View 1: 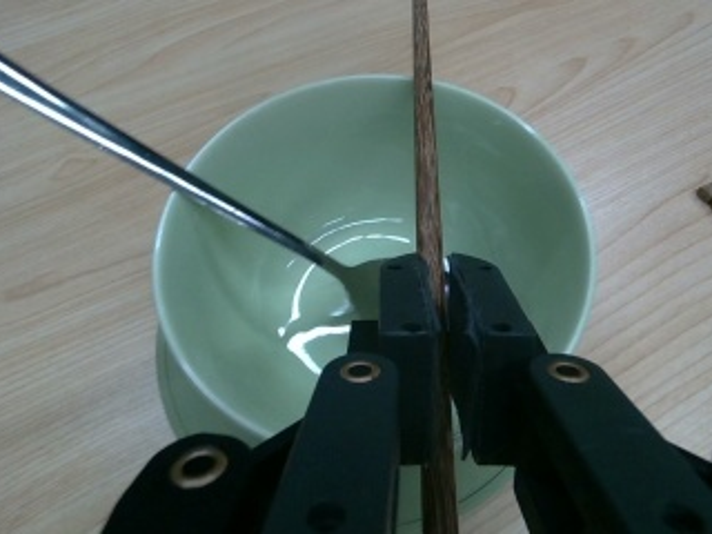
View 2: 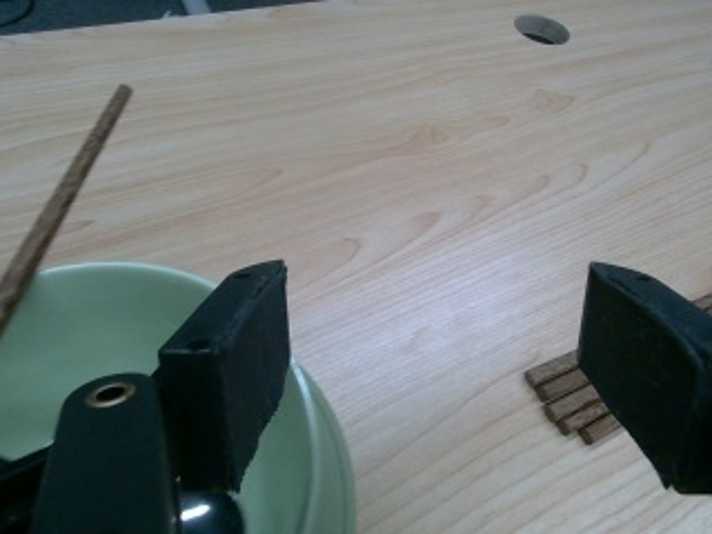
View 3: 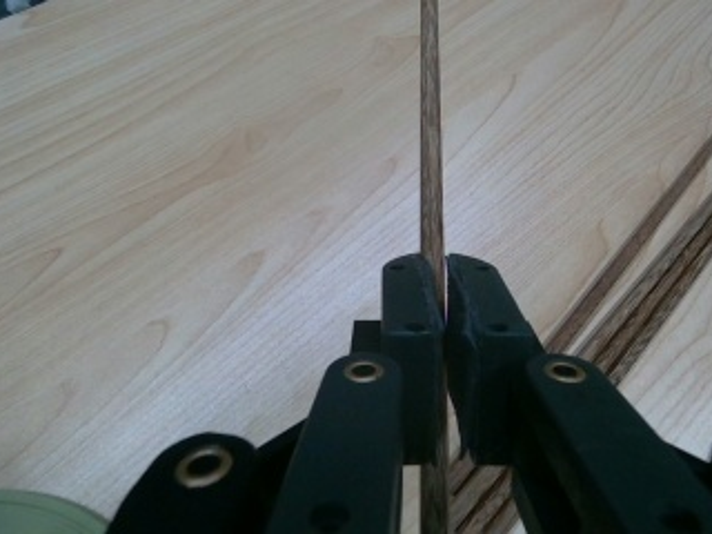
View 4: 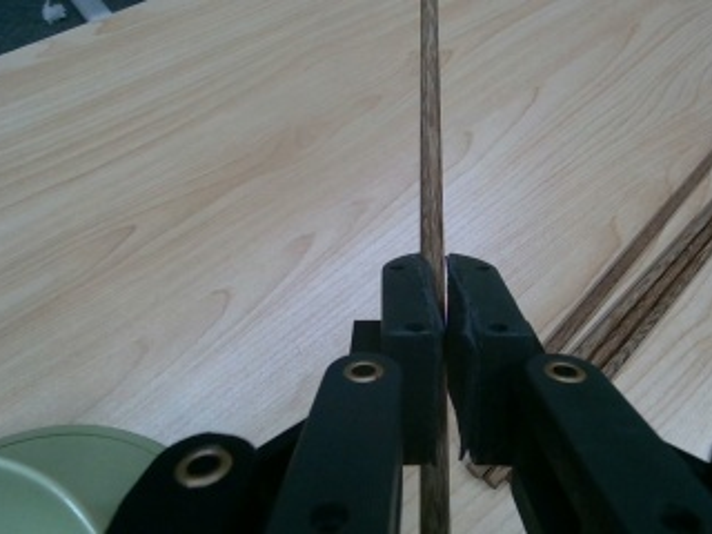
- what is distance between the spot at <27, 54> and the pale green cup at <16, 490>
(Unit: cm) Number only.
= 29.5
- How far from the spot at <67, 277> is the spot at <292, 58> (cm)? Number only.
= 18.9
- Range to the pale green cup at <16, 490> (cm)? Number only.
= 14.1
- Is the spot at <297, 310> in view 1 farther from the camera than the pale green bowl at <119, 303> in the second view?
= yes
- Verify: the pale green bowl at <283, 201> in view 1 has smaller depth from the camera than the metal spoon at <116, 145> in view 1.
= no
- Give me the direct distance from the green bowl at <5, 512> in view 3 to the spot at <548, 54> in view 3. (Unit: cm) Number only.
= 34.0
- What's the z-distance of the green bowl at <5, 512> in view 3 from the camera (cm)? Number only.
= 17.4
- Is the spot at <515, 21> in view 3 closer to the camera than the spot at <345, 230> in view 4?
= no
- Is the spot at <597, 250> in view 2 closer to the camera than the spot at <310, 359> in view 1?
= no
